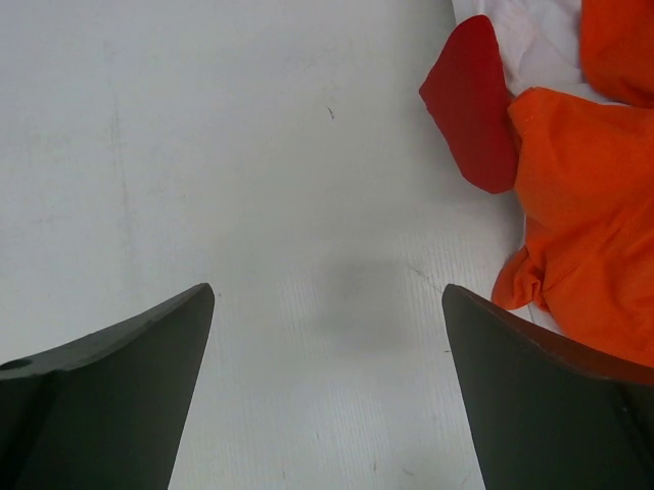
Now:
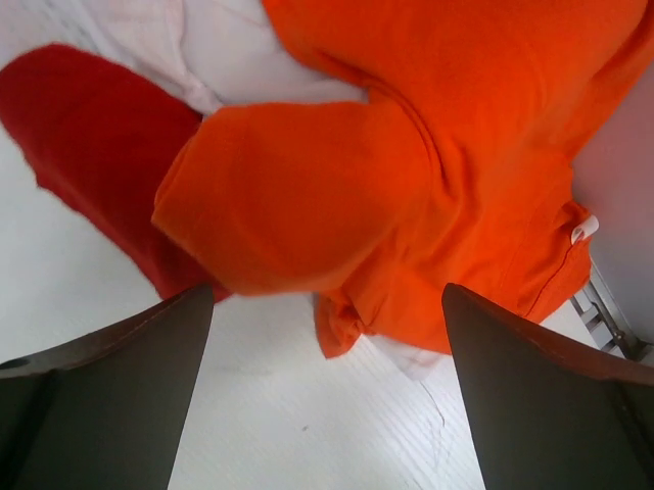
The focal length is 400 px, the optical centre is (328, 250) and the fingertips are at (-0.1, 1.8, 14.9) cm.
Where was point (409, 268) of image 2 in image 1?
[601, 260]
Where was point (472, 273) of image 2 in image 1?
[644, 302]
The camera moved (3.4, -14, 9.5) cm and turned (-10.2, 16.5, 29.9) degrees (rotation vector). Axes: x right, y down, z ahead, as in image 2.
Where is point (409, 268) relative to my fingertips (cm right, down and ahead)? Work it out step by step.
Same point in image 1: (601, 260)
Lens distortion: small
Corrected for the turn = (601, 260) rotated by (10.2, -16.5, -29.9) degrees = (423, 97)
Parallax in y = 97 - 268 = -171 px
Pixels from centre = 97 - 250 = -153 px
Depth = (focal length * move down - pixels from centre * move ahead) / parallax = (400 * (-14) - (-153) * 9.5) / (-171) = (-5600 - (-1453.5)) / (-171) = -4146.5 / (-171) = 24.2 cm
Right of the camera = (x - centre x) * depth / focal length = (409 - 328) * 24.2 / 400 = 4.9 cm
Down from the camera = (y - centre y) * depth / focal length = (268 - 250) * 24.2 / 400 = 1.1 cm
Offset = (right, down, depth) - fingertips = (4.9, 1.1, 24.2) - (-0.1, 1.8, 14.9) = (5.0, -0.7, 9.3) cm
Would the fingertips close on that exact spot? no
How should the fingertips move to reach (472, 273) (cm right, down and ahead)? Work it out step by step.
Same point in image 1: (644, 302)
Lens distortion: small
Corrected for the turn = (644, 302) rotated by (10.2, -16.5, -29.9) degrees = (467, 115)
Parallax in y = 115 - 273 = -158 px
Pixels from centre = 115 - 250 = -135 px
Depth = (focal length * move down - pixels from centre * move ahead) / parallax = (400 * (-14) - (-135) * 9.5) / (-158) = (-5600 - (-1282.5)) / (-158) = -4317.5 / (-158) = 27.3 cm
Right of the camera = (x - centre x) * depth / focal length = (472 - 328) * 27.3 / 400 = 9.8 cm
Down from the camera = (y - centre y) * depth / focal length = (273 - 250) * 27.3 / 400 = 1.6 cm
Offset = (right, down, depth) - fingertips = (9.8, 1.6, 27.3) - (-0.1, 1.8, 14.9) = (9.9, -0.2, 12.4) cm
Would the fingertips close on that exact spot? no
